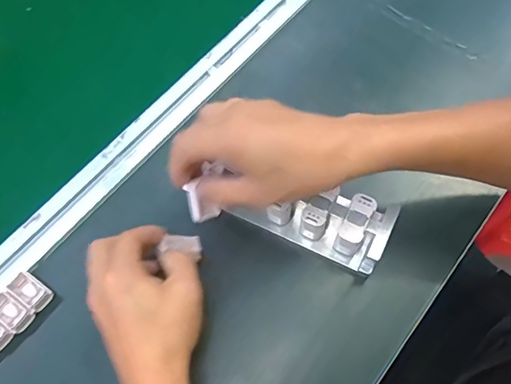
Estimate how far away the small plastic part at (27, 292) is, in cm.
38.7
